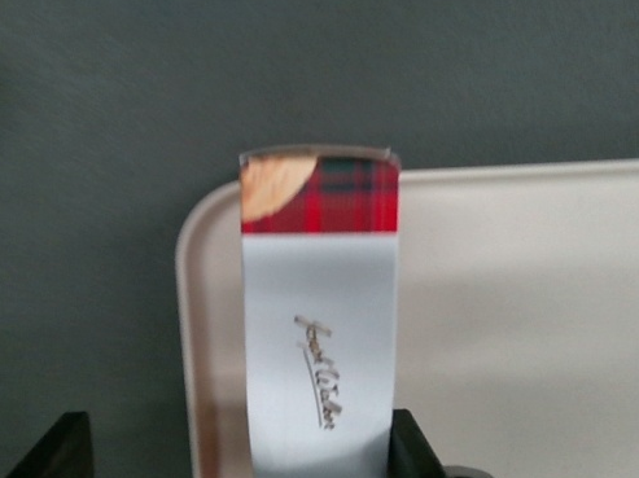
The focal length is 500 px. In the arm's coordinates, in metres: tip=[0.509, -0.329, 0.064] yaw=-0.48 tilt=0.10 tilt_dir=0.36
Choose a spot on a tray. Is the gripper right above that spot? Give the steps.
Tray: pixel (539, 341)
Where the gripper would land: (233, 361)
Offset right in the image ~ 0.135 m
Offset up in the image ~ 0.006 m
Image right, in the arm's axes = (cos(yaw), sin(yaw)) = (cos(-0.48), sin(-0.48)) = (0.887, -0.462)
Image up, in the arm's axes = (-sin(yaw), cos(yaw)) = (0.462, 0.887)
Move = offset right * image right + offset up * image up = 0.135 * (0.887, -0.462) + 0.006 * (0.462, 0.887) = (0.123, -0.057) m
New position = tip + move = (0.509, -0.329) + (0.123, -0.057) = (0.632, -0.386) m
Distance to move = sqrt(0.123**2 + (-0.057)**2) = 0.136 m
Lined up (within 0.02 m)? 0.136 >= 0.02, so no
